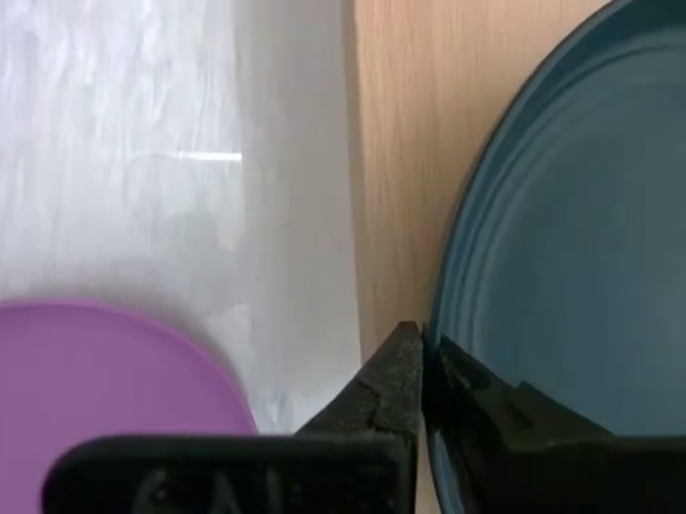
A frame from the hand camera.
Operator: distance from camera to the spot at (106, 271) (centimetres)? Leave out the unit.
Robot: 24.1
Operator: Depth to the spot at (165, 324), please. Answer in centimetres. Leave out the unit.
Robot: 25.0
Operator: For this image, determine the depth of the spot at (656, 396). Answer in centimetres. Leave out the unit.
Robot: 13.3
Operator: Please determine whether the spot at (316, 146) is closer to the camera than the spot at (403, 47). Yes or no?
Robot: no
